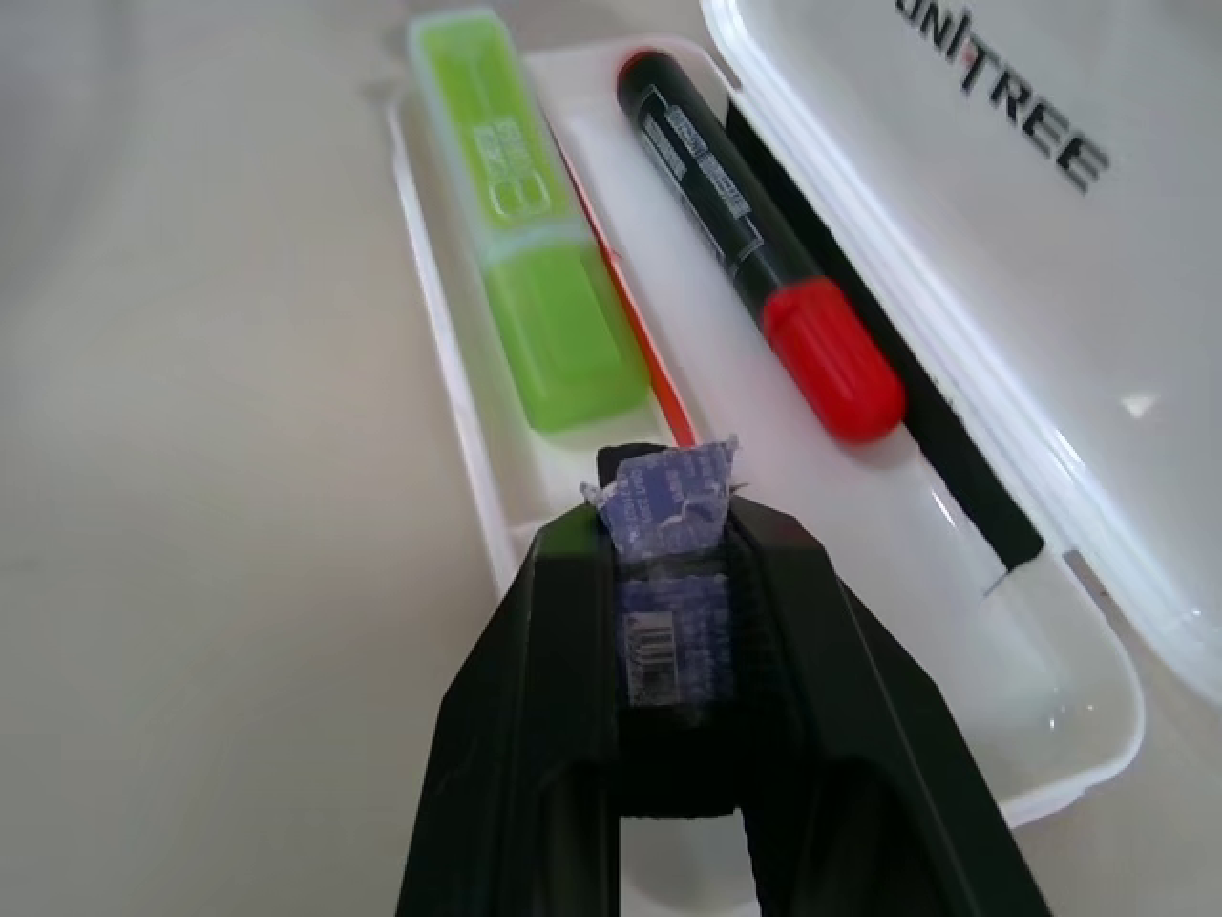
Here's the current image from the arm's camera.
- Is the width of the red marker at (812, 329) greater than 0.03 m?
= nope
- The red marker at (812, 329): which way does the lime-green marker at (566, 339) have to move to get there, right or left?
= right
